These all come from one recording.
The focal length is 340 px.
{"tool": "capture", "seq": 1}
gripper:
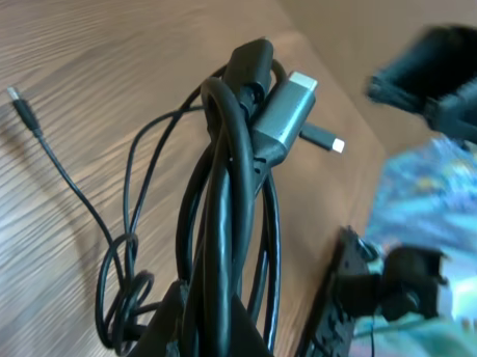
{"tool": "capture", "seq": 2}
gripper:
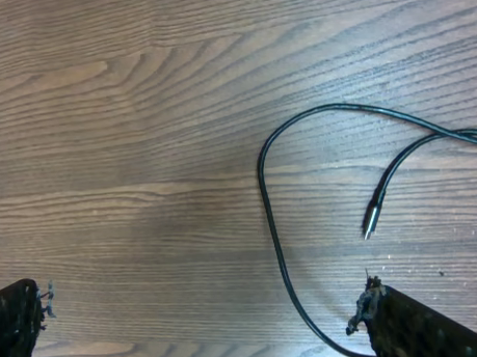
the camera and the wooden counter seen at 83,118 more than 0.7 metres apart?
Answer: No
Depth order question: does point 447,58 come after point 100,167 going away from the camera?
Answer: No
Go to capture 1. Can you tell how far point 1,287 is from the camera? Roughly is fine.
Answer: Maybe 0.27 metres.
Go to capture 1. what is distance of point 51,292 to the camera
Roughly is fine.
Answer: Around 0.29 metres.
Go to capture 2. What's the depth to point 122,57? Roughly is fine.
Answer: Around 0.31 metres.
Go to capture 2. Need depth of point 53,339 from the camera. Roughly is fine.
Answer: The depth is 0.35 metres.
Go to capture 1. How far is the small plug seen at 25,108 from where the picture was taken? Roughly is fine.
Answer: 0.32 metres.
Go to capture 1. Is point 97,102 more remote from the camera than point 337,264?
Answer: No
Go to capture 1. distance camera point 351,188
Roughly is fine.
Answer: Its depth is about 0.74 metres.
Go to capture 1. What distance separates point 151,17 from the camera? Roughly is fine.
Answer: The depth is 0.52 metres.
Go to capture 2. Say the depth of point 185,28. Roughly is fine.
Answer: Approximately 0.30 metres.
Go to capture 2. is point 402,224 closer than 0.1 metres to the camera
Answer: No
